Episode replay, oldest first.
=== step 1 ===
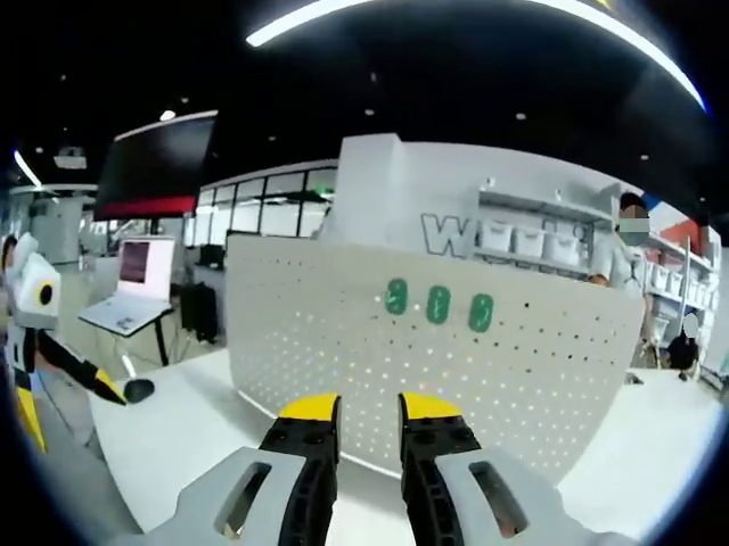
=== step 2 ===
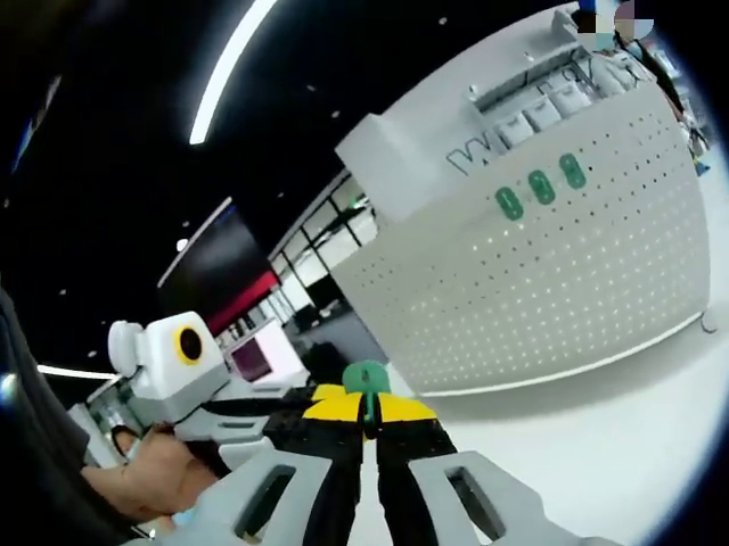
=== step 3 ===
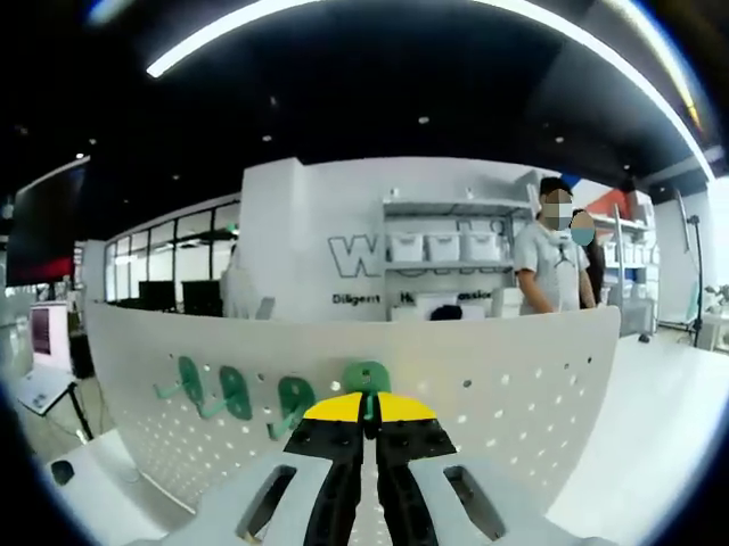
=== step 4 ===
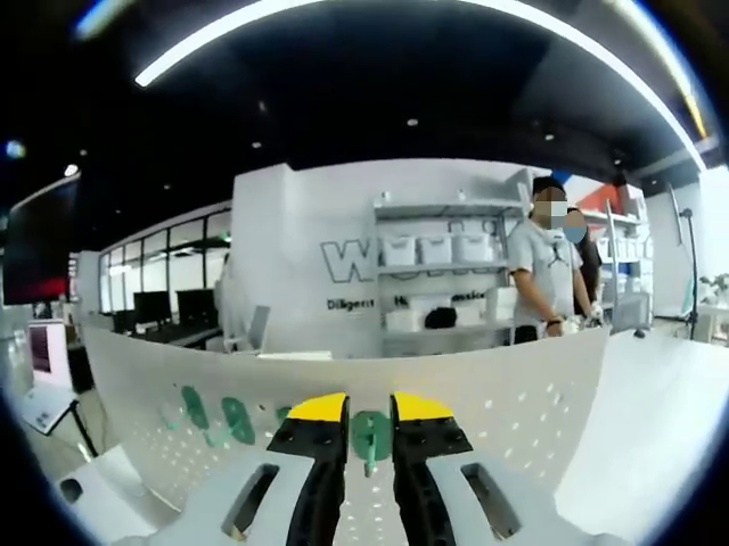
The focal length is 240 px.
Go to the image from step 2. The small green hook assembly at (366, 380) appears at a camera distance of 12.4 cm.
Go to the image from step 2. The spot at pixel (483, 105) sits 163.6 cm from the camera.
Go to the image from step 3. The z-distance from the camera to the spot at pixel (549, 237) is 102.8 cm.
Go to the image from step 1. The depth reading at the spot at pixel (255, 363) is 43.1 cm.
